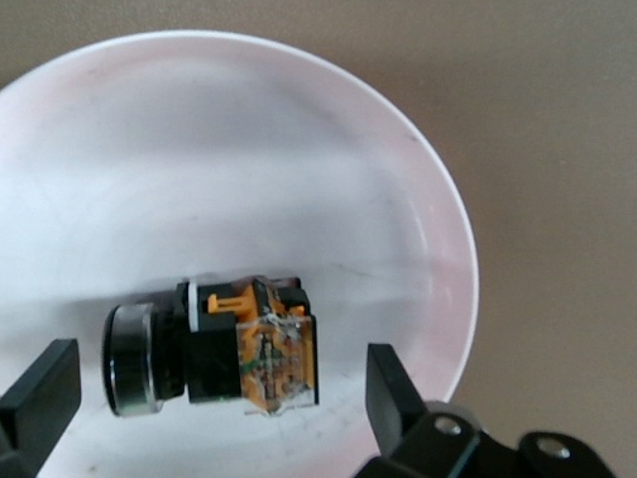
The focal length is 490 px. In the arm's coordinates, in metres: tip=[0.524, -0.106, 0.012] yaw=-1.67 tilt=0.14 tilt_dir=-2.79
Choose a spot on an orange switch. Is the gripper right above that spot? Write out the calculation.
Orange switch: at (212, 355)
Spot straight below the gripper: (227, 354)
Error right in the image ≈ -0.005 m
Error up in the image ≈ 0.010 m
Image right, in the arm's axes = (cos(yaw), sin(yaw)) = (cos(-1.67), sin(-1.67)) = (-0.099, -0.995)
Image up, in the arm's axes = (-sin(yaw), cos(yaw)) = (0.995, -0.099)
Move = error right × image right + error up × image up = -0.005 × (-0.099, -0.995) + 0.010 × (0.995, -0.099) = (0.010, 0.004) m
Target = tip + move = (0.524, -0.106) + (0.010, 0.004) = (0.534, -0.102) m
Length of the move = √(0.010² + 0.004²) = 0.011 m
Lined up (within 0.02 m)? 0.011 < 0.02, so yes
